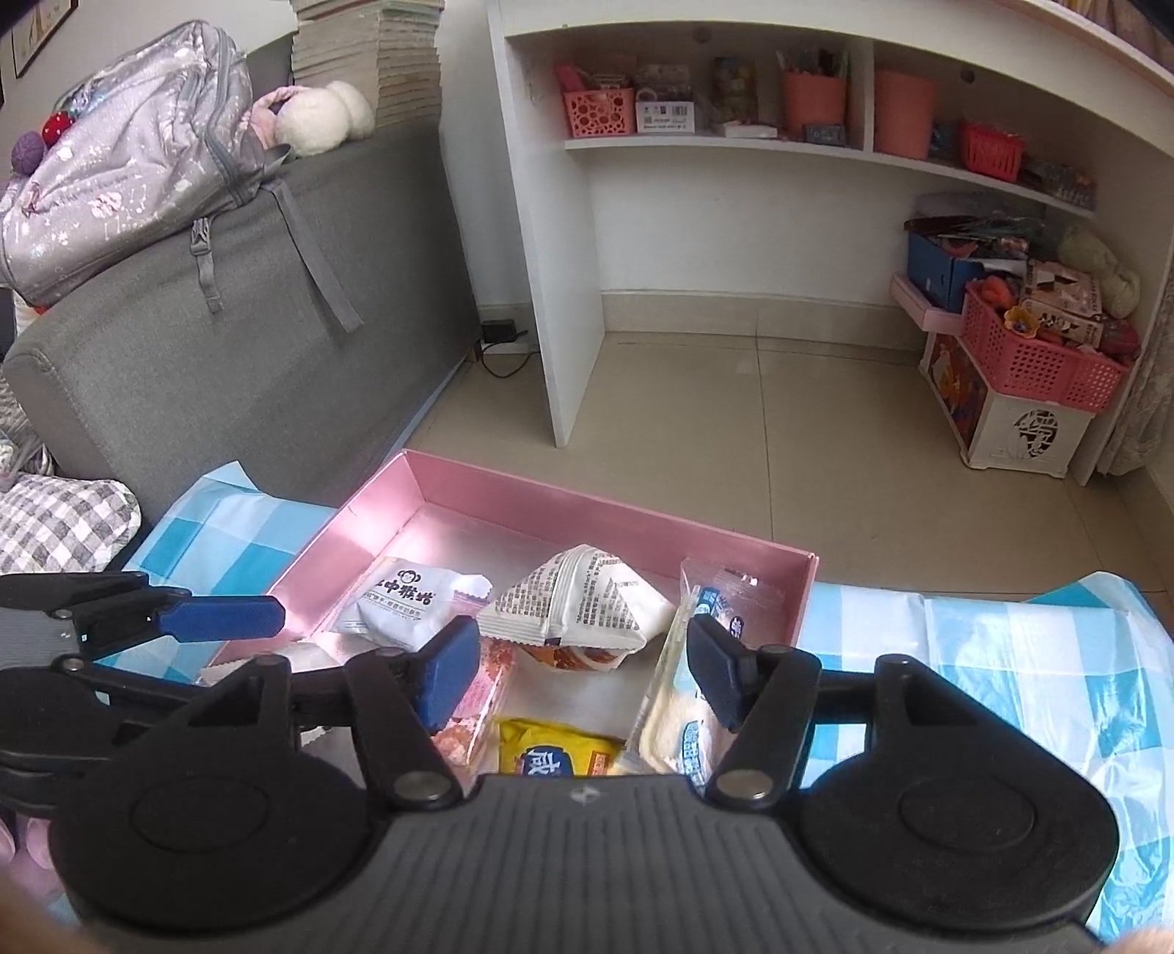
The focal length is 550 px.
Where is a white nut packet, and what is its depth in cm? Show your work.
Location: (585, 604)
Edge pixels: (539, 567), (612, 668)
Apparent size = sqrt((612 - 539)**2 + (668 - 567)**2) = 125 px
Actual size ~ 5.3 cm
Depth = focal length * actual size / apparent size = 550 * 5.3 / 125 = 23.3 cm
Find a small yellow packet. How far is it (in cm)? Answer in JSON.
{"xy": [536, 746], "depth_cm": 20.4}
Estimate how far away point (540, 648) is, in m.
0.232
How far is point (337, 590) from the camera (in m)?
0.302
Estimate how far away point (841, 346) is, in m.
1.052
